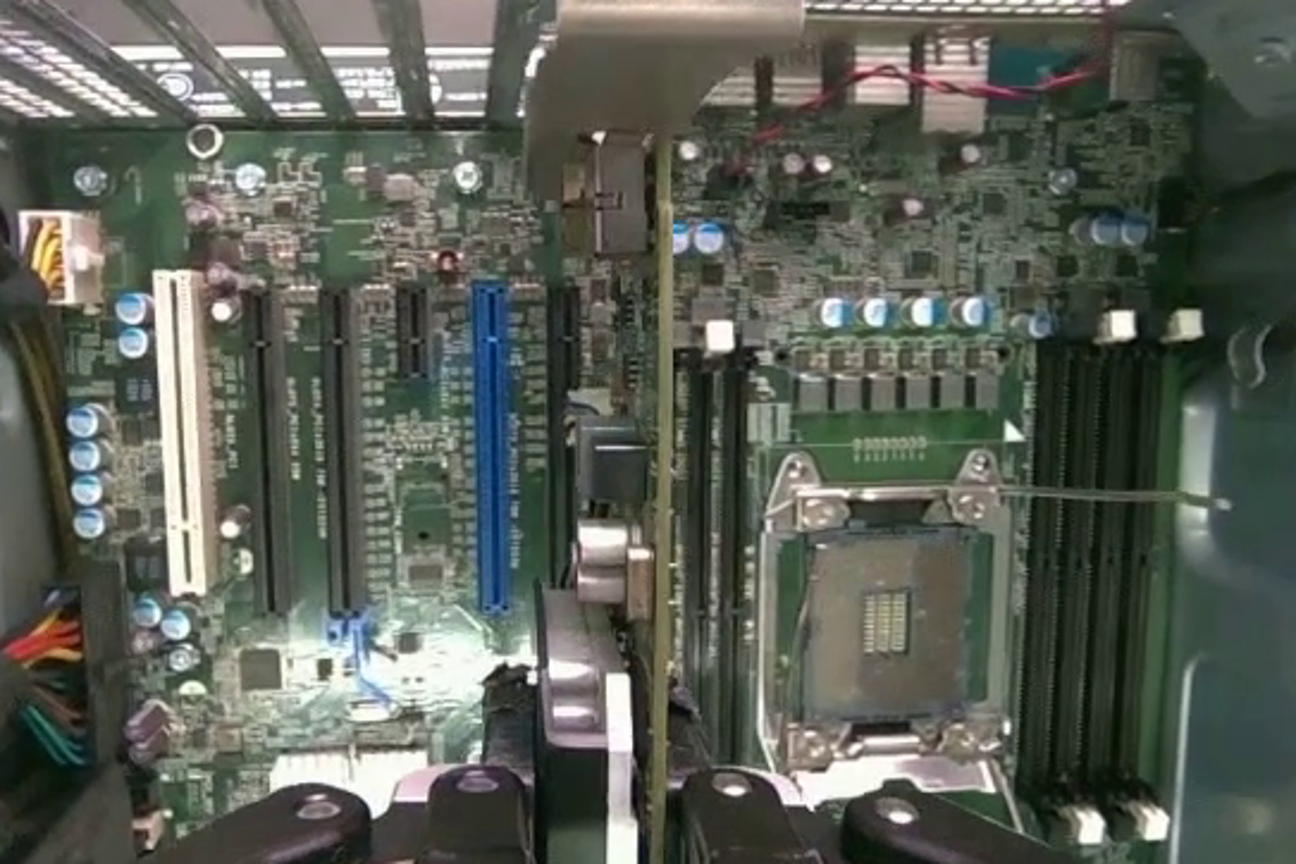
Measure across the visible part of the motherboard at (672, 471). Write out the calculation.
True span ≈ 30.7 cm
Opposite edges: (76, 502), (1156, 447)
Apparent span = √((1156 − 76)² + (502 − 447)²) = 1081 px
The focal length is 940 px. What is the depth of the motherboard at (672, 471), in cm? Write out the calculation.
Distance from the camera = focal length × true span ÷ apparent span = 940 × 30.7 ÷ 1081 = 26.7 cm
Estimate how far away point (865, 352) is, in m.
0.269
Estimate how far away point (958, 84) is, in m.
0.234
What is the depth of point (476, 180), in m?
0.256
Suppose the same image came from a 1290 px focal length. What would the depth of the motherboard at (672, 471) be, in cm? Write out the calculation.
Distance from the camera = focal length × true span ÷ apparent span = 1290 × 30.7 ÷ 1081 = 36.6 cm
